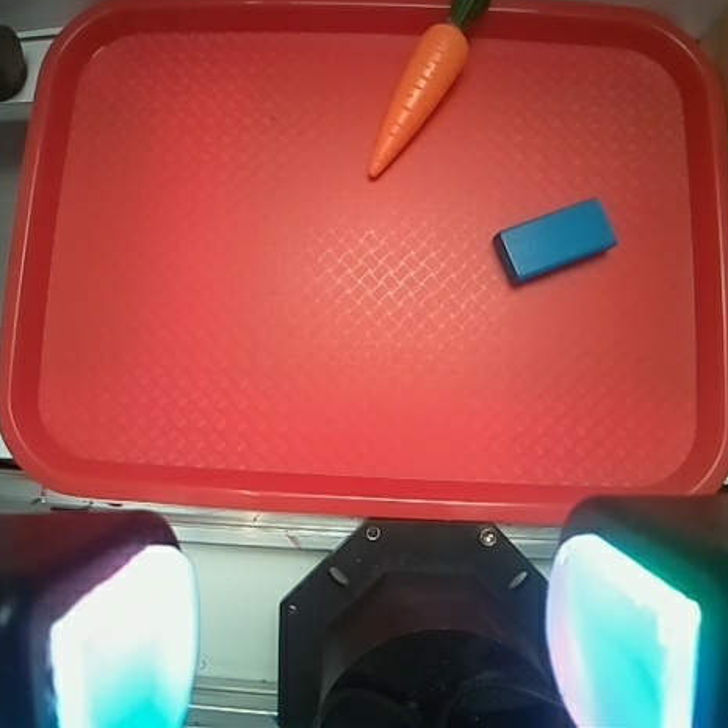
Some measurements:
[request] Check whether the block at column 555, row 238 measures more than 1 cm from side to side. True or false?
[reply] true
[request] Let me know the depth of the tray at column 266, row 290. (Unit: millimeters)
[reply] about 315 mm
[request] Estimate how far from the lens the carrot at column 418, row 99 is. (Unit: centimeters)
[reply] about 30.9 cm
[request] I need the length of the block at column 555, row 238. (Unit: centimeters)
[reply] about 7.0 cm
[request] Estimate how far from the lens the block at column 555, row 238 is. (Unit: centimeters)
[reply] about 30.1 cm
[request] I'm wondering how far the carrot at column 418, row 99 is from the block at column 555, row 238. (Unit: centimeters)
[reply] about 11.8 cm
